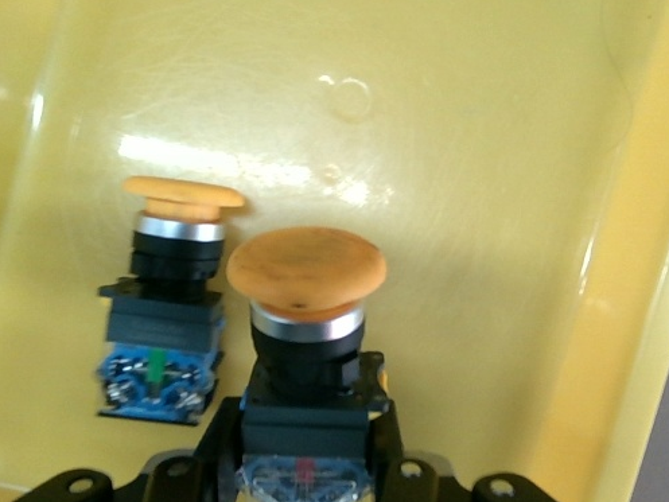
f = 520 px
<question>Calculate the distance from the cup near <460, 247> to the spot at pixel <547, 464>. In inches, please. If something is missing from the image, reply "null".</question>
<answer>null</answer>
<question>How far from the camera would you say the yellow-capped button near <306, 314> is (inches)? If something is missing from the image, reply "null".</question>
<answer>5.1</answer>
